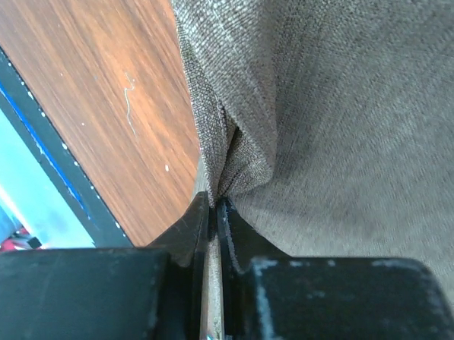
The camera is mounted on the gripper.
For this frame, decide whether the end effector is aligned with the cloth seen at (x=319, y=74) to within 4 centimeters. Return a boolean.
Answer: False
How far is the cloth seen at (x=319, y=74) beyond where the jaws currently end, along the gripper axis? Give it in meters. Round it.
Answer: 0.02
